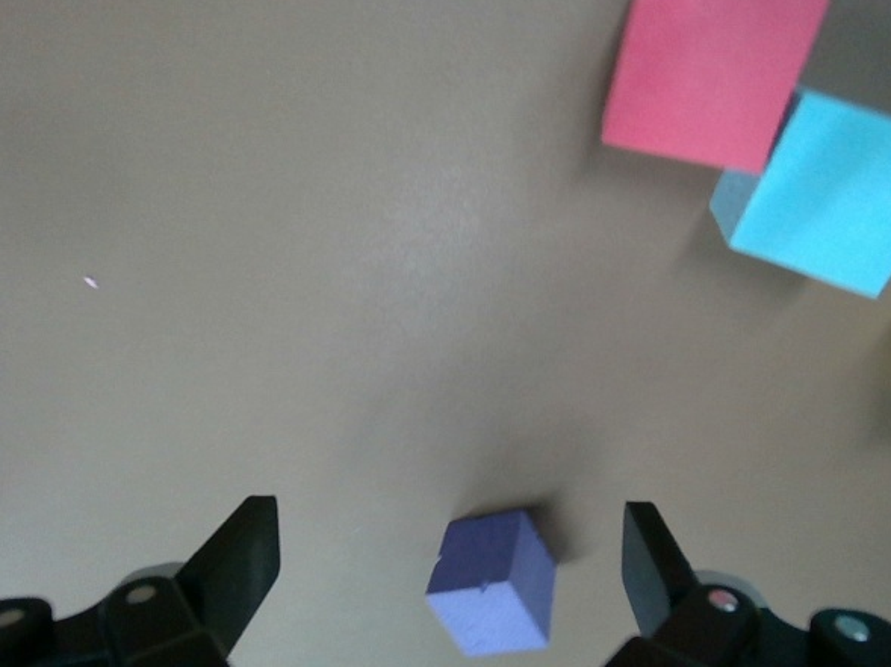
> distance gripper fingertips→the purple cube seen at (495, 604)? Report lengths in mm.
About 215 mm.
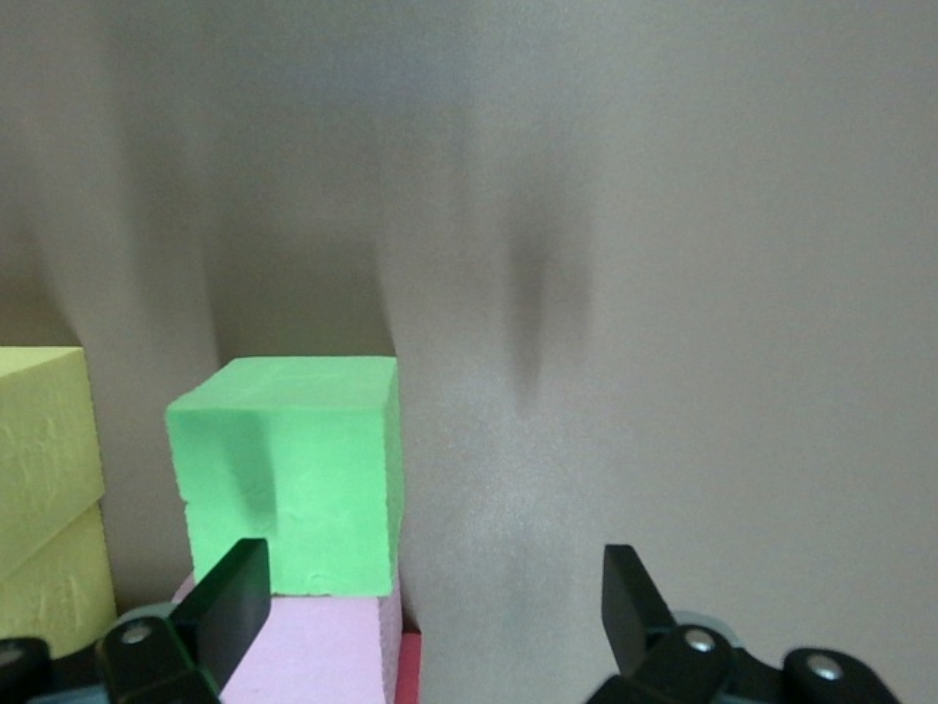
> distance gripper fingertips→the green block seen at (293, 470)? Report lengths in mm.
About 51 mm.
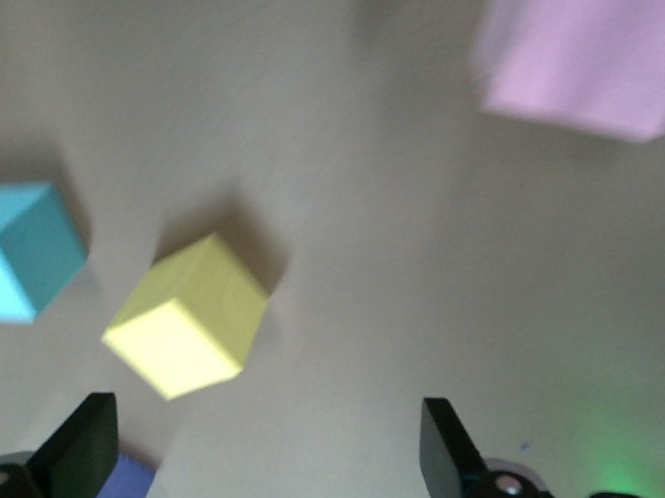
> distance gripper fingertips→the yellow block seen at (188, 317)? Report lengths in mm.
About 120 mm.
